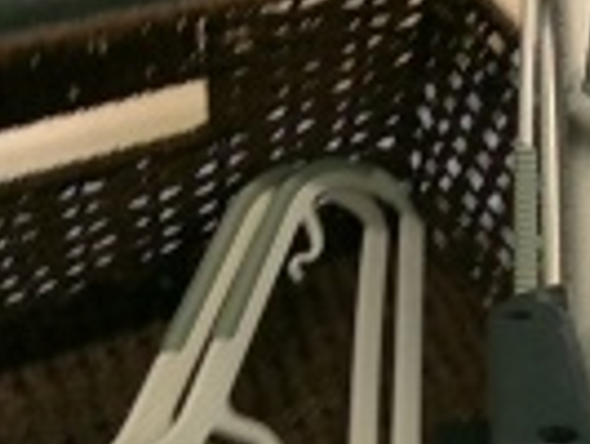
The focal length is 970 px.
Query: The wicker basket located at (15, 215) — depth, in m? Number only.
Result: 0.321
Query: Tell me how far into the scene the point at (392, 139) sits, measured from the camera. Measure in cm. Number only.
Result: 38.0
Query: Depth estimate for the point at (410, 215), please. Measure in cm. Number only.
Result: 38.9
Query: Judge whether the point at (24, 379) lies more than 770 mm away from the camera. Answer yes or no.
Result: no
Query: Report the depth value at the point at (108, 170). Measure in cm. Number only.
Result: 32.5
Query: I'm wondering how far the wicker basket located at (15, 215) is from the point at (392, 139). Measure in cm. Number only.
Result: 13.9
